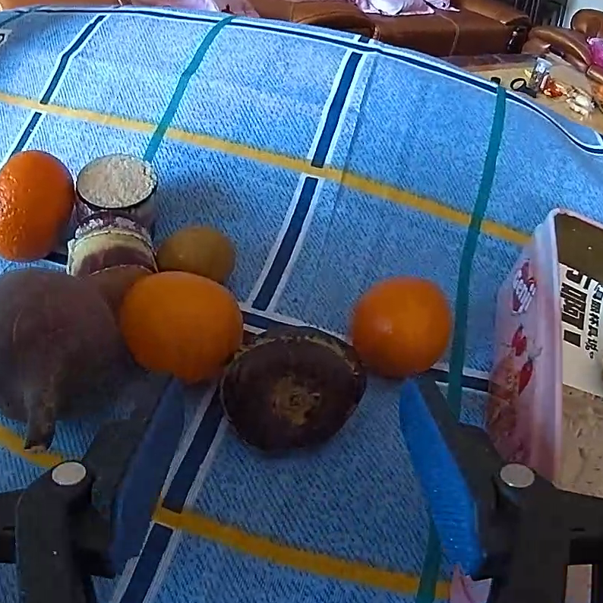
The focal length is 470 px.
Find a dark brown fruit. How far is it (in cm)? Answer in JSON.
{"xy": [293, 383], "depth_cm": 12.9}
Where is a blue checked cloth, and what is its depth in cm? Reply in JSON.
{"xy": [344, 157], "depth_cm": 21.1}
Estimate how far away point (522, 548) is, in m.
0.051
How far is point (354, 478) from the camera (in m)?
0.132
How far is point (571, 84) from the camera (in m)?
1.537
